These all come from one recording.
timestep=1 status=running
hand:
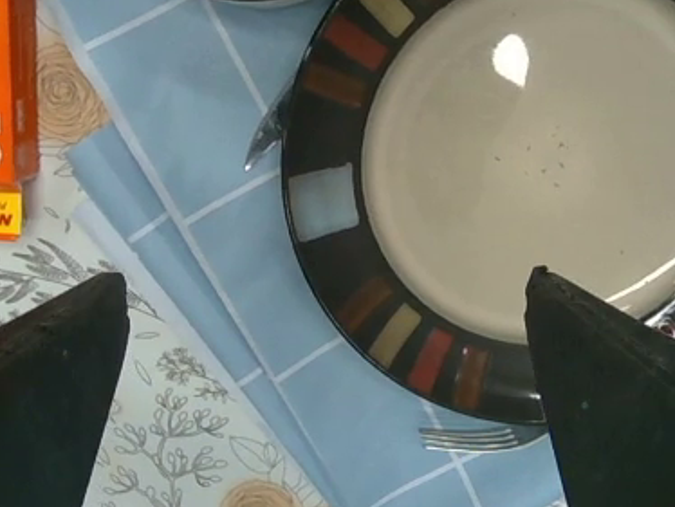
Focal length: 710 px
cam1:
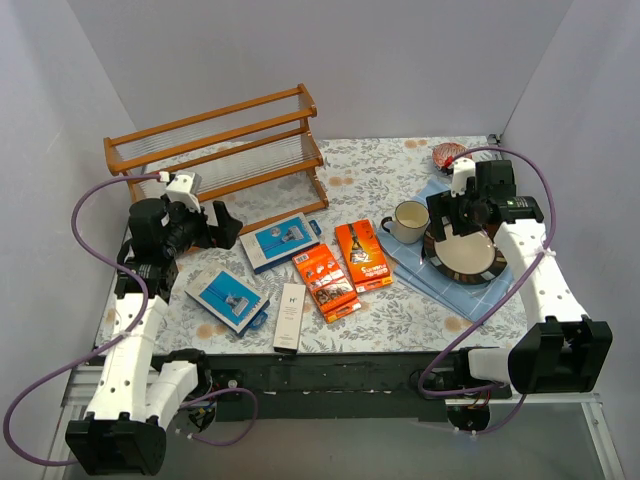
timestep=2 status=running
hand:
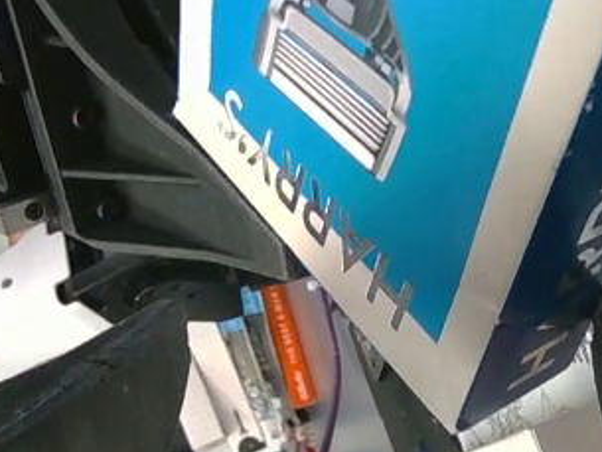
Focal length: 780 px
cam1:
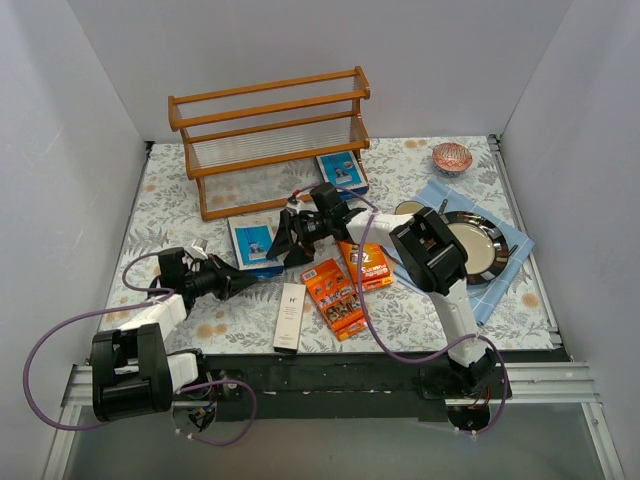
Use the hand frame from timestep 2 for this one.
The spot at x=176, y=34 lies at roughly 0.223 meters from the camera.
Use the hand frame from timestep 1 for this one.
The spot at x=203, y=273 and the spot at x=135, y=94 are 0.082 meters apart.
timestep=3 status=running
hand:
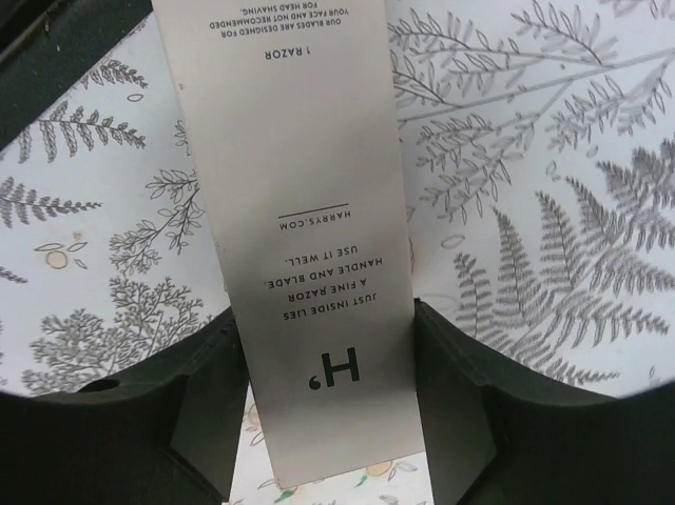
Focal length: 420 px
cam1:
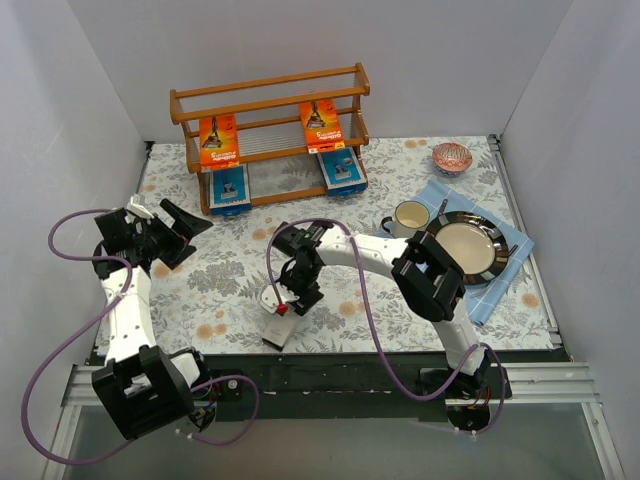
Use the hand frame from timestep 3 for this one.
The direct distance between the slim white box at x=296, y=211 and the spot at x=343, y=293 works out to 0.028 meters.
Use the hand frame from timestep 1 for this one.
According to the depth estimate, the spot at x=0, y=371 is 0.094 meters from the camera.
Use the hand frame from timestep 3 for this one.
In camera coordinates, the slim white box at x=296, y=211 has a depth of 0.113 meters.
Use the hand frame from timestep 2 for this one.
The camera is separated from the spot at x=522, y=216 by 0.110 meters.
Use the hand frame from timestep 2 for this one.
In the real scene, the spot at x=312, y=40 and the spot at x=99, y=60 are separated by 0.087 meters, point to point.
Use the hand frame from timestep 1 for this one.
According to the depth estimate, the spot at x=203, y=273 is 0.313 meters from the camera.
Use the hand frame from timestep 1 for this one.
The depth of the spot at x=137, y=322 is 0.327 meters.
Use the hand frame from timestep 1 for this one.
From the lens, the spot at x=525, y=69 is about 0.286 meters away.
